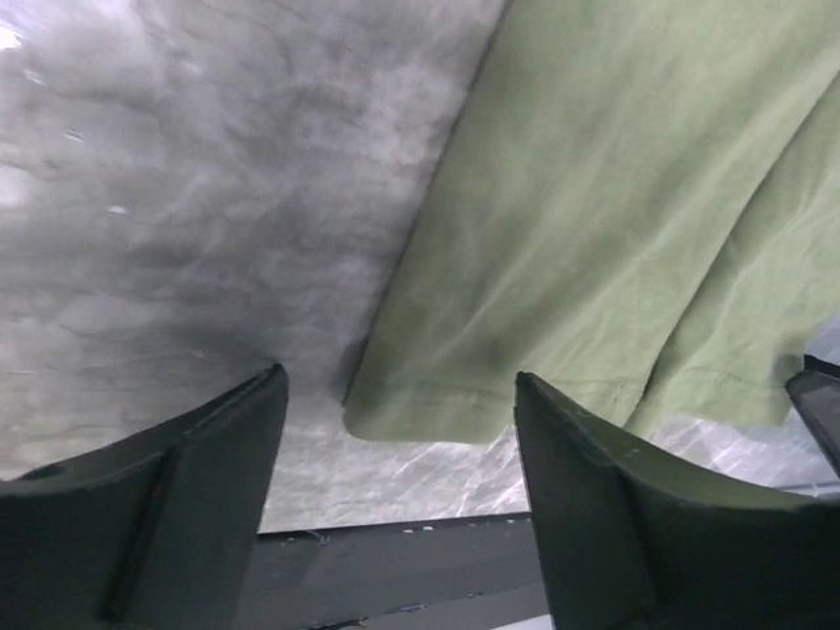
Measured sideways from the fingers, the position of the cloth at column 625, row 239 is 7.6 cm right.
